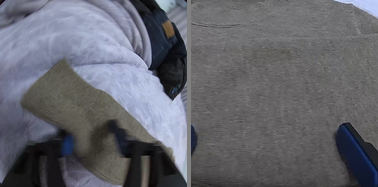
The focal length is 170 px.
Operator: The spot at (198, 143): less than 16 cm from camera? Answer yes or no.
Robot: yes
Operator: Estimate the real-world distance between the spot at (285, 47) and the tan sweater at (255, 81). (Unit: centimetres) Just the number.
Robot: 4.5
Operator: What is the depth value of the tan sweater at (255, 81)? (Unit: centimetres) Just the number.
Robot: 13.9
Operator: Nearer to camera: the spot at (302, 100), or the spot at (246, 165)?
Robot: spot at (246, 165)
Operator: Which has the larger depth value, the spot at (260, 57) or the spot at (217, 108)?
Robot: spot at (260, 57)
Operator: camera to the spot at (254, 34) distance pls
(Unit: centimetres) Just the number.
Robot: 16.1
